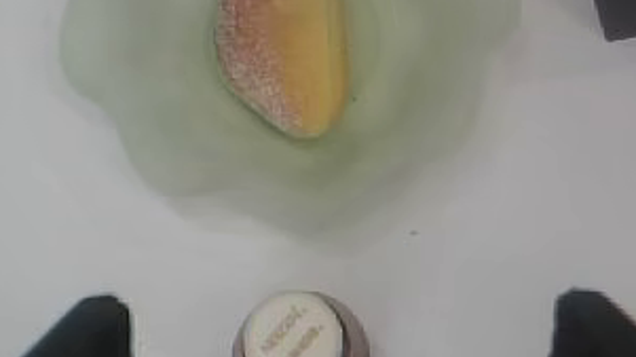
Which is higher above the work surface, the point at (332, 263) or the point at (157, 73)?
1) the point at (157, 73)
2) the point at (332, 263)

1

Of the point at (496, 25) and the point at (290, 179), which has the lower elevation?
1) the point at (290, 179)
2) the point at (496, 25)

1

